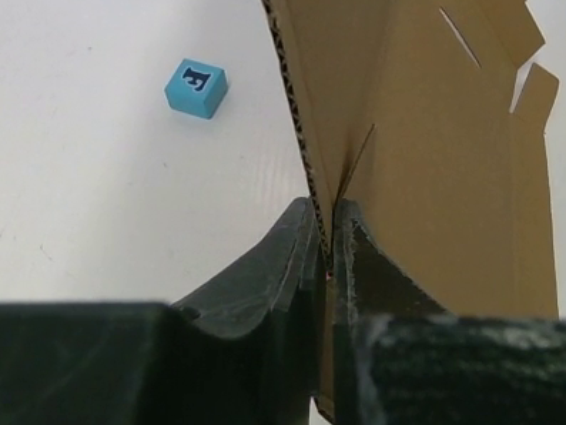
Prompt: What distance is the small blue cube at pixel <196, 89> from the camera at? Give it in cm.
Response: About 35.0 centimeters

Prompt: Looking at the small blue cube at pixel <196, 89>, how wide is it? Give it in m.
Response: About 0.035 meters

